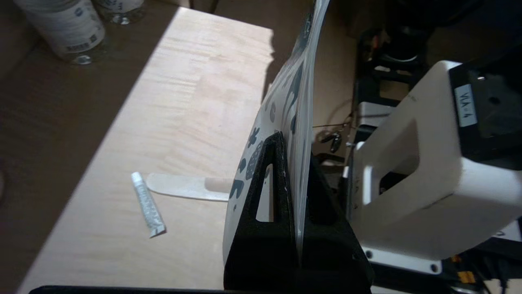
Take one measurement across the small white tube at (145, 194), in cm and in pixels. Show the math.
Real size ≈ 7.2 cm
Edges: (138, 171), (158, 234)
Apparent size = √((158 - 138)² + (234 - 171)²) = 66 px
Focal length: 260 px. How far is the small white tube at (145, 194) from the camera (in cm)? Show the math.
Distance from the camera = focal length × real size / apparent size = 260 × 7.2 / 66 = 28.4 cm
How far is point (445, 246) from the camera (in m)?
0.309
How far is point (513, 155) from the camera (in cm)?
18.0
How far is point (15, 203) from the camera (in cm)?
26.7
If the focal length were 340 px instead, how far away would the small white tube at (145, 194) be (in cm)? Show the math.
Distance from the camera = focal length × real size / apparent size = 340 × 7.2 / 66 = 37.1 cm
